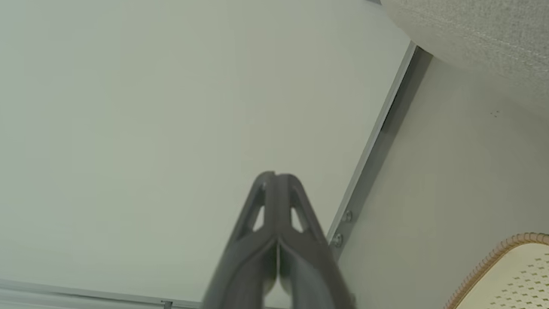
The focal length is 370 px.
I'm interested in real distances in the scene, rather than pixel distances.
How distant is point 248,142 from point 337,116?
225 mm

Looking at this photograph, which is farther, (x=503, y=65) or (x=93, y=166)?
(x=93, y=166)

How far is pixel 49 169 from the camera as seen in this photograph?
86.9 centimetres

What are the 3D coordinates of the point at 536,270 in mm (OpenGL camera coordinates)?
(309, -137, -436)

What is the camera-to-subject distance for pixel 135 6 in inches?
29.03

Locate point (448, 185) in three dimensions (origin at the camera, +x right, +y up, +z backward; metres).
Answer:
(0.346, -0.061, -0.743)

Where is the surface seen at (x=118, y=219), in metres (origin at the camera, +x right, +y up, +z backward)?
(-0.410, -0.172, -0.957)

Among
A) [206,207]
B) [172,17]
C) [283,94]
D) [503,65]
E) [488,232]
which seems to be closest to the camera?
[503,65]

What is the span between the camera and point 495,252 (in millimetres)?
428

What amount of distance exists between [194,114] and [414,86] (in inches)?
21.37

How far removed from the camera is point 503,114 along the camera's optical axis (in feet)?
2.12

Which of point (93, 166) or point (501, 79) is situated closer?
point (501, 79)

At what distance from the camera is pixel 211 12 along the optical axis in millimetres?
761

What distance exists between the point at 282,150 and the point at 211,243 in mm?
343

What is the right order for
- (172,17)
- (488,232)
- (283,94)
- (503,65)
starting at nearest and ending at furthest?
(503,65)
(488,232)
(172,17)
(283,94)

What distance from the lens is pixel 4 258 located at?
3.165 ft

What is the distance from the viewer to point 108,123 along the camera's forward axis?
840 mm

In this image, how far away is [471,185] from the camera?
68.6 centimetres

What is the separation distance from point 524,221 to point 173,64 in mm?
713

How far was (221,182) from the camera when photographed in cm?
94.7

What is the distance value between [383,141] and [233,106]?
1.405 feet

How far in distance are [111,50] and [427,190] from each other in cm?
73.8

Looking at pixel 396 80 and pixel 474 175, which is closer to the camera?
pixel 474 175
